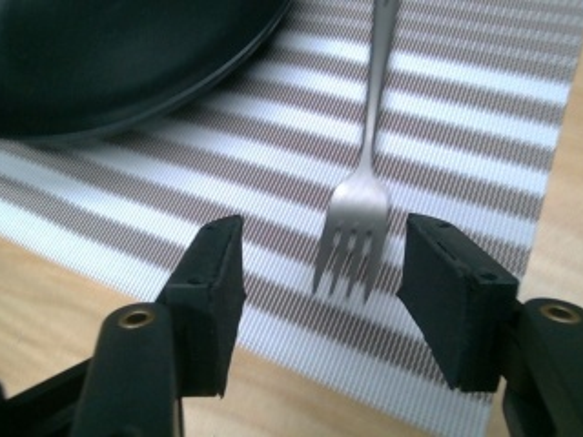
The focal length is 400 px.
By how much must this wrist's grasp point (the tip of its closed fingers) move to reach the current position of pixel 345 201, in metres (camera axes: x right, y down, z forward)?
(0.012, -0.013, 0.046)

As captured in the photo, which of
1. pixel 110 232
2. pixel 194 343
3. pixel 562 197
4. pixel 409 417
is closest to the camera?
pixel 194 343

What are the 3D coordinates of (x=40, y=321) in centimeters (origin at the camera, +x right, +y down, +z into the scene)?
(-10.1, 4.1, 15.8)

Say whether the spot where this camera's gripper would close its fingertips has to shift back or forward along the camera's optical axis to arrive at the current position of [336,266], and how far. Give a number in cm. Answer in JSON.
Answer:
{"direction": "forward", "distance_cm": 3.7}

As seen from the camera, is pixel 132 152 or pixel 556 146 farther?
pixel 132 152

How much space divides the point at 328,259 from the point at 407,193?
41 millimetres

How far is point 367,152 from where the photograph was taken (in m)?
0.166

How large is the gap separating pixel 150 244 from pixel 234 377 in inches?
2.55

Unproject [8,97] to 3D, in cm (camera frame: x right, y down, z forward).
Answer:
(-13.9, -6.0, 19.4)

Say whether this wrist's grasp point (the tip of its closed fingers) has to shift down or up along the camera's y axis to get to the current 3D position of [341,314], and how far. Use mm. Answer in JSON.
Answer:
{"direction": "down", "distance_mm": 28}

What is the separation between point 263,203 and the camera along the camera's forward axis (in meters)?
0.165

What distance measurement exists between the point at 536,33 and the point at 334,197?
0.406 ft

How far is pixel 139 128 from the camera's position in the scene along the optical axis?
191mm

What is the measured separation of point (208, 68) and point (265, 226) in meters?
0.075

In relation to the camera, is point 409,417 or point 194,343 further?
point 409,417

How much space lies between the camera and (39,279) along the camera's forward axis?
0.166m

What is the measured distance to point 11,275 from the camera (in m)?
0.169

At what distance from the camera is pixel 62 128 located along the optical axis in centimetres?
16.8

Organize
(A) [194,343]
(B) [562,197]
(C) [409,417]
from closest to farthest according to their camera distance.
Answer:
(A) [194,343], (C) [409,417], (B) [562,197]

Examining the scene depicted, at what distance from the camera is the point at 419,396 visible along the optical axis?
0.421ft

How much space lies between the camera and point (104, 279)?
162mm

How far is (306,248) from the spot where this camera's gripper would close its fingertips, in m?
0.043

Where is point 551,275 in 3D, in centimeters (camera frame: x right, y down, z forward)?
(9.1, 2.0, 13.7)

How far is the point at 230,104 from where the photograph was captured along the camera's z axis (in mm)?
189

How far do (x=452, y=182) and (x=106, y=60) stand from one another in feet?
0.587

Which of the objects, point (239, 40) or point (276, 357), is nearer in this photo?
point (276, 357)

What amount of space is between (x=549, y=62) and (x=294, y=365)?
0.551 ft
